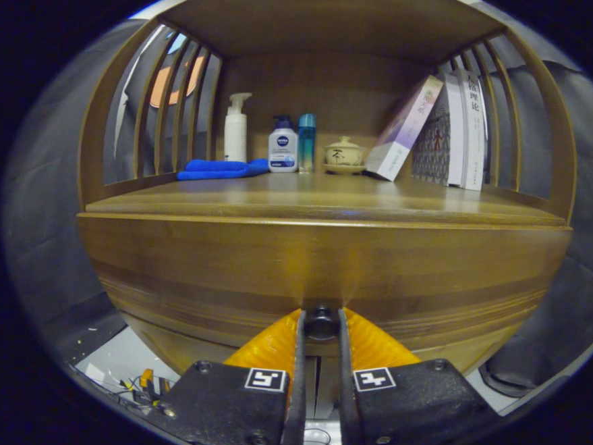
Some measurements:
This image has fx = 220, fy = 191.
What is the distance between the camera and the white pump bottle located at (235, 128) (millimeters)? About 374 millimeters.
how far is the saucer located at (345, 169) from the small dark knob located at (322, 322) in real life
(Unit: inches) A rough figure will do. Straight line: 13 inches.
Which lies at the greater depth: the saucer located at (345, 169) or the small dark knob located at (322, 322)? That would be the saucer.
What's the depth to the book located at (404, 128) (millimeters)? Its depth is about 275 millimeters.
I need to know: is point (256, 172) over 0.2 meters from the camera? Yes.
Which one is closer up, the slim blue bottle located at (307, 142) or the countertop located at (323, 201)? The countertop.
